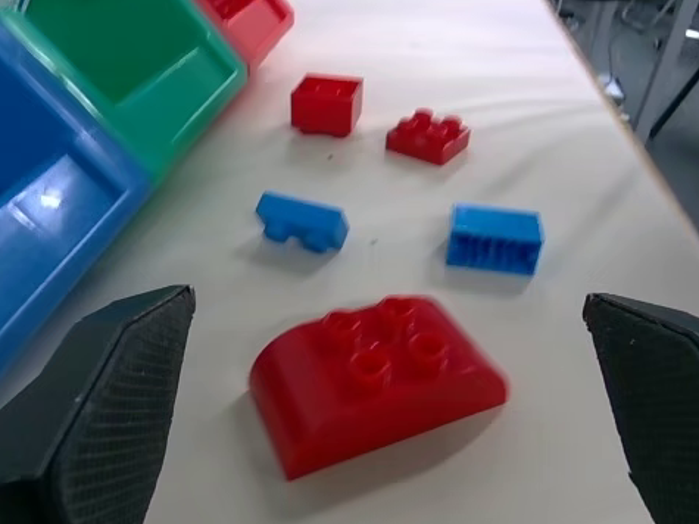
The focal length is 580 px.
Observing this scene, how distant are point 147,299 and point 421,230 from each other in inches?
6.09

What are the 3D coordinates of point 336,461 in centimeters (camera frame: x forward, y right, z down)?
(14.5, -0.3, 5.0)

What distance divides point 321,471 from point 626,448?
77 mm

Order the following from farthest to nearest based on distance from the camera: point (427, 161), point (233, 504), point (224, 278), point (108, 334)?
1. point (427, 161)
2. point (224, 278)
3. point (233, 504)
4. point (108, 334)

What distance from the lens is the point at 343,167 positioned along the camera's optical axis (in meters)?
0.276

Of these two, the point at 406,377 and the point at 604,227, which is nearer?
the point at 406,377

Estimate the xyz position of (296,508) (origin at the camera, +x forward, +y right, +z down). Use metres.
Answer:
(0.135, -0.012, 0.058)

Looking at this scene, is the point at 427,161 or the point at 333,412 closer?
the point at 333,412

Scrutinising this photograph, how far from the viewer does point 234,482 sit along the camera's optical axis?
140 millimetres

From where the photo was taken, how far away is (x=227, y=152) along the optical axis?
0.288 meters

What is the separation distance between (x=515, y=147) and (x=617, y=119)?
3.14 inches

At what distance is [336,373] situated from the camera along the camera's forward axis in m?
0.144

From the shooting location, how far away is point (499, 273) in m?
0.210

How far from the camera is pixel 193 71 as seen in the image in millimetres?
262

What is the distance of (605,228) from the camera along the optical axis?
9.21 inches

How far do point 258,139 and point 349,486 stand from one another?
0.673ft

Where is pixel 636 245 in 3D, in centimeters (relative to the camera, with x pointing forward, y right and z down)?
(22.6, 11.2, -0.7)

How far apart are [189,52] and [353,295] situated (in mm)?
150

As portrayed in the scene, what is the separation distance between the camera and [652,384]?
82 mm

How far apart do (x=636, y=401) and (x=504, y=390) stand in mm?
72

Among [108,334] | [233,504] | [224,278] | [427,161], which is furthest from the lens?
[427,161]

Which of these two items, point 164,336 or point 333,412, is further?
point 333,412

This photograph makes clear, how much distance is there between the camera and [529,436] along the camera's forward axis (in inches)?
6.02
